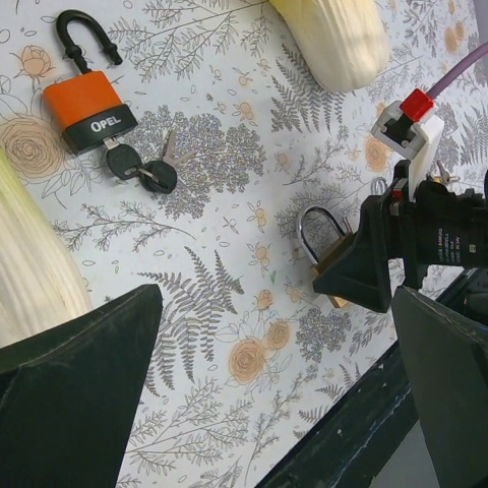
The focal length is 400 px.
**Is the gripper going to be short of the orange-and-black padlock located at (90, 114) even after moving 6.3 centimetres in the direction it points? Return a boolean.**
true

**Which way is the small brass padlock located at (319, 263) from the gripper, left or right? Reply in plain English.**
It's right for the small brass padlock located at (319, 263).

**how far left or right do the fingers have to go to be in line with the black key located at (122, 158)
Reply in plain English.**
Estimate: 10.8 centimetres to the left.

